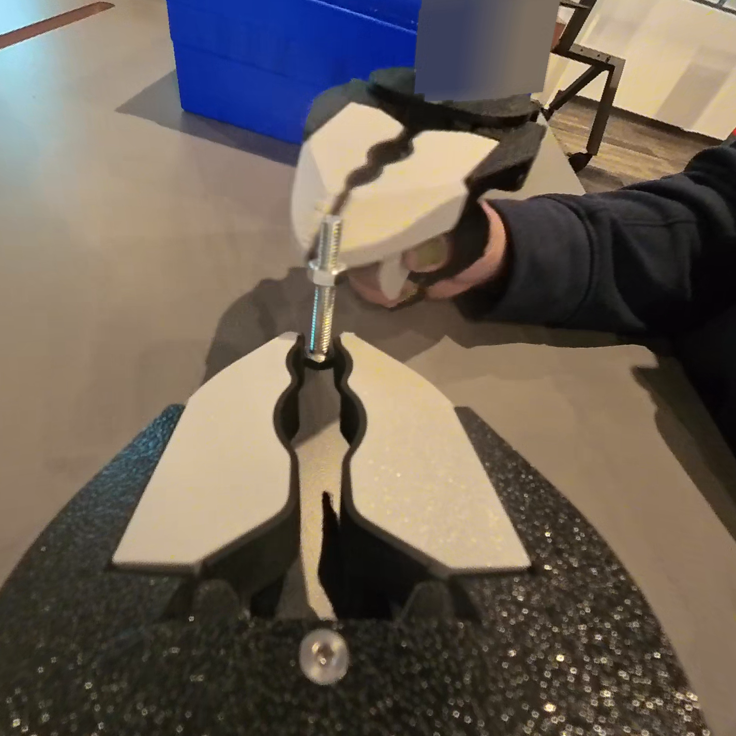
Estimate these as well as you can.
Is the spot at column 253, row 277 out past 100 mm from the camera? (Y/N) Y
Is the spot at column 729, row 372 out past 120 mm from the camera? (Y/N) Y
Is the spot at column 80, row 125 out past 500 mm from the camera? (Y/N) N
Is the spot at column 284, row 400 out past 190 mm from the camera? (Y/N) N
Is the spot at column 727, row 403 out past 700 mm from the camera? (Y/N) N
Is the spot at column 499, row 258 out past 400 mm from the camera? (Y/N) N
